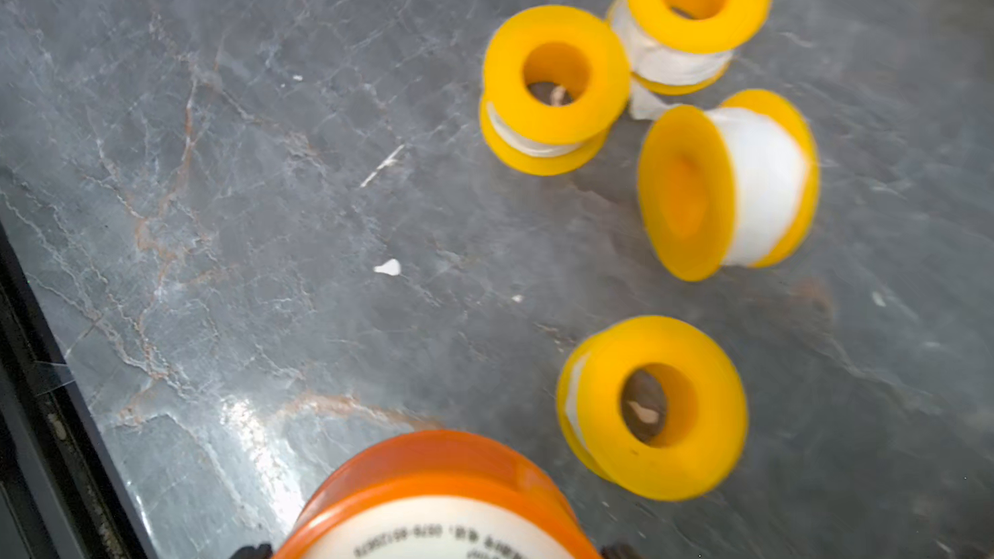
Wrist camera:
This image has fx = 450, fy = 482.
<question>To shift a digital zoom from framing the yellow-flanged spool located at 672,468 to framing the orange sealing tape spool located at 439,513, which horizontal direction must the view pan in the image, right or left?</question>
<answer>left</answer>
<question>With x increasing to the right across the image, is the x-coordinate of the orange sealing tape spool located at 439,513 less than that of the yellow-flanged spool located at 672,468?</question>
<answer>yes</answer>
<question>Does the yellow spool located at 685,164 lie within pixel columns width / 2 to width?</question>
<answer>yes</answer>
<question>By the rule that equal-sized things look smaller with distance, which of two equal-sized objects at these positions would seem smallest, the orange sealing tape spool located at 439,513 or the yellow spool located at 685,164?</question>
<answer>the yellow spool</answer>
